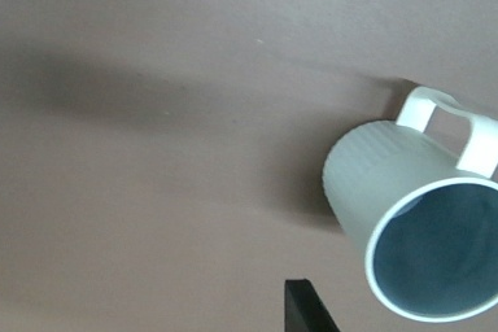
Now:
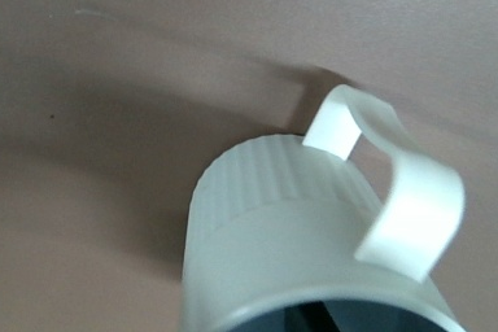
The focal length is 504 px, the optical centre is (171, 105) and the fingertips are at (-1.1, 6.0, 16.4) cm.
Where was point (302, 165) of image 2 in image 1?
[403, 134]
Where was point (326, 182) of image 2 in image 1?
[420, 140]
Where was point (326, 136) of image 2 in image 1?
[410, 119]
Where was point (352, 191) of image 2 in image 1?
[435, 145]
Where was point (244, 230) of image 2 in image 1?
[386, 167]
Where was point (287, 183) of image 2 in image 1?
[400, 142]
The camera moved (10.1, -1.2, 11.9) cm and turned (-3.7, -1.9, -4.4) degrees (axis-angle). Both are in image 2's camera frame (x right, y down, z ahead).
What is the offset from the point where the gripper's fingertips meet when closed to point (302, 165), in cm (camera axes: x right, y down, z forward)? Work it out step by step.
Same point in image 1: (403, 134)
Lens distortion: small
With the camera's turn undone = (403, 134) rotated by (3.7, 1.9, 4.4) degrees = (421, 120)
Parallax in x = 421 - 302 = 119 px
Pixels from centre = 421 - 171 = 250 px
Depth = (focal length * move right - pixels from centre * move ahead) / parallax = (504 * 10.1 - 250 * 11.9) / 119 = (5090.4 - 2975) / 119 = 2115.4 / 119 = 17.8 cm
Right of the camera = (x - centre x) * depth / focal length = (302 - 171) * 17.8 / 504 = 4.6 cm
Down from the camera = (y - centre y) * depth / focal length = (165 - 105) * 17.8 / 504 = 2.1 cm
Offset = (right, down, depth) - fingertips = (4.6, 2.1, 17.8) - (-1.1, 6.0, 16.4) = (5.7, -3.9, 1.4) cm
Between the fingers? no
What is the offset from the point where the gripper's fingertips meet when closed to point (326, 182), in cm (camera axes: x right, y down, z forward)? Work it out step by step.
Same point in image 1: (420, 140)
Lens distortion: small
With the camera's turn undone = (420, 140) rotated by (3.7, 1.9, 4.4) degrees = (438, 128)
Parallax in x = 438 - 326 = 112 px
Pixels from centre = 438 - 171 = 267 px
Depth = (focal length * move right - pixels from centre * move ahead) / parallax = (504 * 10.1 - 267 * 11.9) / 112 = (5090.4 - 3177.3) / 112 = 1913.1 / 112 = 17.1 cm
Right of the camera = (x - centre x) * depth / focal length = (326 - 171) * 17.1 / 504 = 5.3 cm
Down from the camera = (y - centre y) * depth / focal length = (182 - 105) * 17.1 / 504 = 2.6 cm
Offset = (right, down, depth) - fingertips = (5.3, 2.6, 17.1) - (-1.1, 6.0, 16.4) = (6.4, -3.4, 0.7) cm
Between the fingers? no
